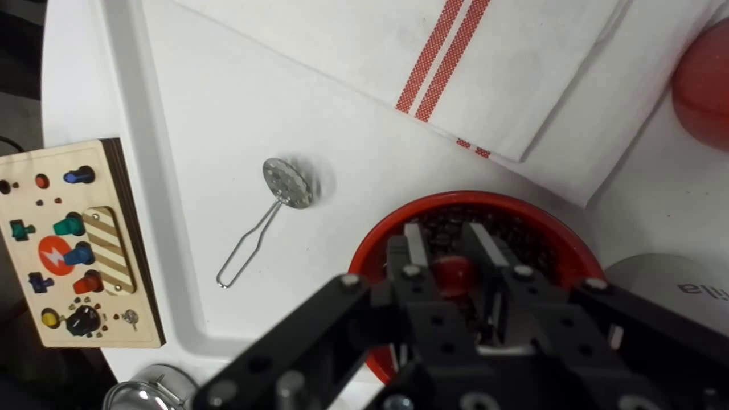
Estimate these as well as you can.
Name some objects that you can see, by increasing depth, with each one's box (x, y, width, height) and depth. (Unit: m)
white towel: [492, 0, 234, 207], 0.252 m
white towel: [177, 0, 447, 161], 0.268 m
metal strainer spoon: [216, 158, 97, 131], 0.329 m
wooden busy board: [0, 138, 164, 209], 0.376 m

